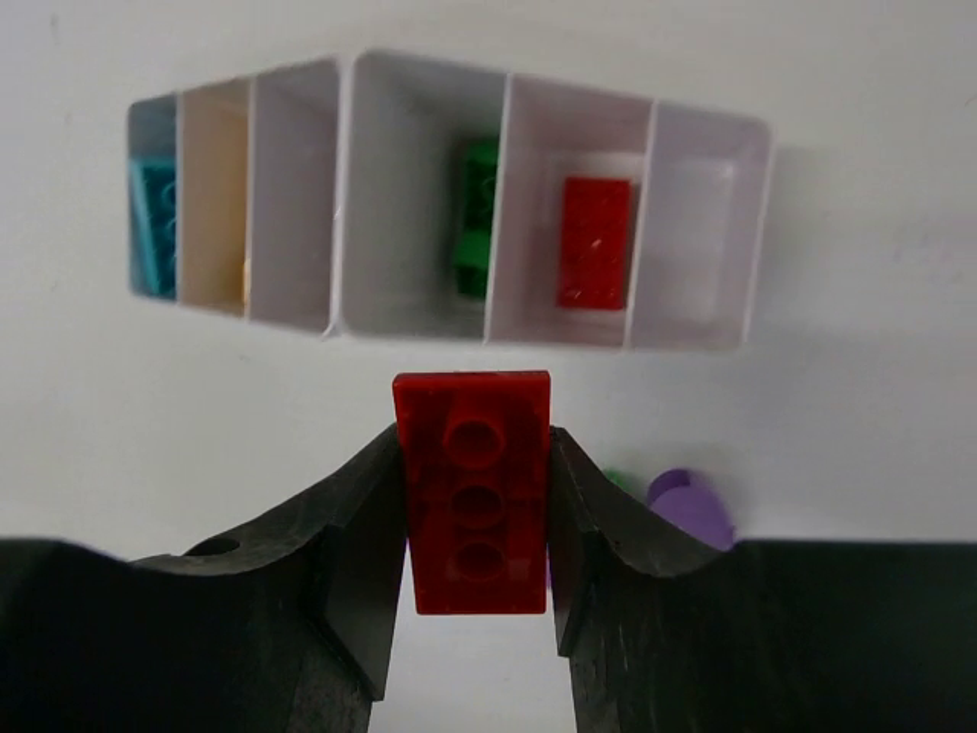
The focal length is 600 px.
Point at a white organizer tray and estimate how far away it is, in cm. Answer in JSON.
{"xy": [316, 168], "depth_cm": 25.8}
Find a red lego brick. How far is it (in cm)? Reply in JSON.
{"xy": [473, 431], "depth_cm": 12.3}
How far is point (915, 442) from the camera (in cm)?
29.6
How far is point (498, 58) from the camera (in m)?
0.312
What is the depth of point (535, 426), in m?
0.122
